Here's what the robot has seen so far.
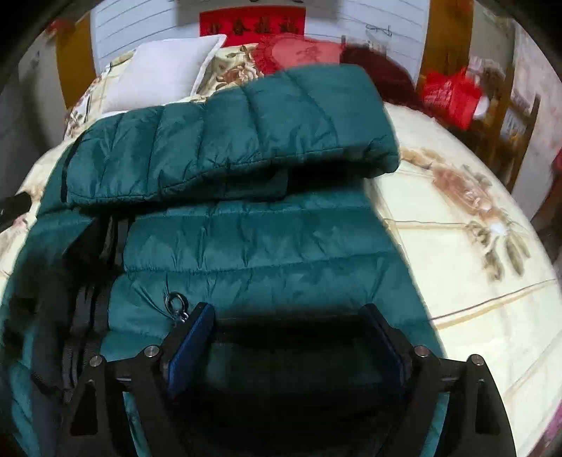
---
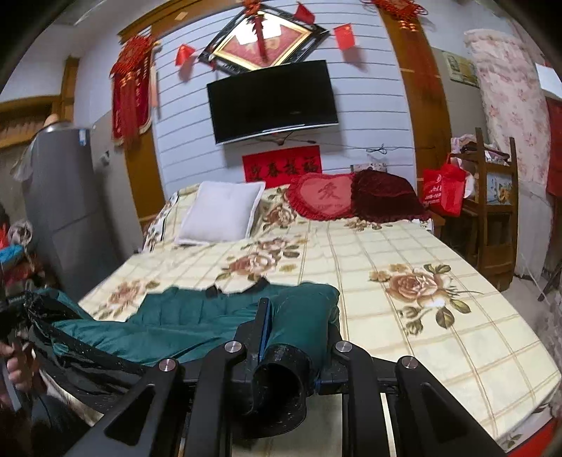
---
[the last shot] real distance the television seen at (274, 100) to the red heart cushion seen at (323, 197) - 62.6 cm
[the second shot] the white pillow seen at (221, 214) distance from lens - 102.4 cm
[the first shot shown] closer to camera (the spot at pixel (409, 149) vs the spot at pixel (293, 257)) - The spot at pixel (293, 257)
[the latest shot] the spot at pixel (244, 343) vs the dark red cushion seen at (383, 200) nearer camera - The spot at pixel (244, 343)
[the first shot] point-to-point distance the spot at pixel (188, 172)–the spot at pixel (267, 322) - 10.3 cm
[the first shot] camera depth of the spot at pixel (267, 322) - 9.7 cm
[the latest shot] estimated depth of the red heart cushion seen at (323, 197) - 117.5 cm
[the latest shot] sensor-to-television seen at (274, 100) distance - 100.1 cm
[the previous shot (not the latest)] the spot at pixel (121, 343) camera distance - 7.9 cm
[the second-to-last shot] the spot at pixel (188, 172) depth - 12.4 cm
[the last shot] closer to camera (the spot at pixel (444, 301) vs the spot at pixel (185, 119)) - The spot at pixel (444, 301)
